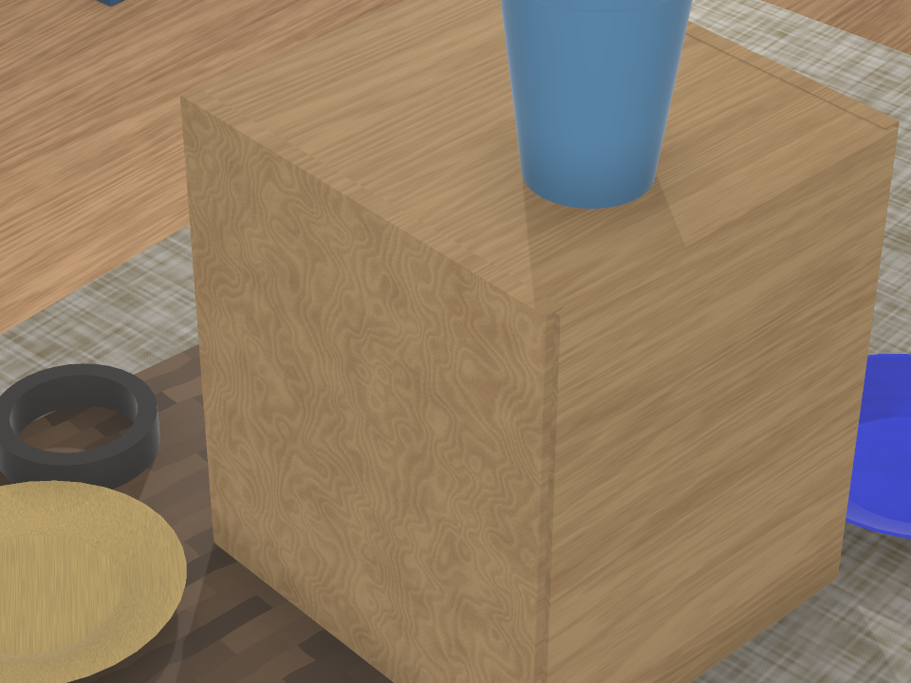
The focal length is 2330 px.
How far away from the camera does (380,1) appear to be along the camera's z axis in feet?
10.569

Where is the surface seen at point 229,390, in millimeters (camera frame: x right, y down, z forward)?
(-121, 26, 1248)

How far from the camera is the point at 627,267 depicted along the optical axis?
1040 mm

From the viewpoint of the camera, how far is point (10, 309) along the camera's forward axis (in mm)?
2623

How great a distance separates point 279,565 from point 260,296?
0.590 feet

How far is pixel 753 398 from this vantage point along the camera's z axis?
45.59 inches

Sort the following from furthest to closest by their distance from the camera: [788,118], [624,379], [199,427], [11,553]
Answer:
[199,427] > [11,553] > [788,118] > [624,379]

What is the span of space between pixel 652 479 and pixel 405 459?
0.121 m

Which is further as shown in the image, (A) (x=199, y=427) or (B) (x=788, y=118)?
(A) (x=199, y=427)

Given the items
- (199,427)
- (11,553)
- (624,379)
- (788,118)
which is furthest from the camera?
(199,427)

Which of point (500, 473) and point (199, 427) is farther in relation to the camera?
point (199, 427)

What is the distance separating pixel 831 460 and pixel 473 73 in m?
0.284

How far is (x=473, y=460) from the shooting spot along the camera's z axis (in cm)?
109.8

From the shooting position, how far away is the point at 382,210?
107.7 cm

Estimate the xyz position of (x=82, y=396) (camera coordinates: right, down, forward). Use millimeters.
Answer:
(-230, 34, 1433)

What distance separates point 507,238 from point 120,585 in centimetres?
36.8

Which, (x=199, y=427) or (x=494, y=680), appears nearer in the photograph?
(x=494, y=680)

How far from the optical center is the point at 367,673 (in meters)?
1.250

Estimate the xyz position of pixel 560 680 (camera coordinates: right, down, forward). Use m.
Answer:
(0.052, 0.167, 1.148)

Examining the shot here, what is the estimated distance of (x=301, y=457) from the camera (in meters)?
1.219

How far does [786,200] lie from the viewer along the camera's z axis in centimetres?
109.7

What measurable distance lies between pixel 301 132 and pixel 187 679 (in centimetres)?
31.1

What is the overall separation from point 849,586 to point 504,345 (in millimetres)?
360
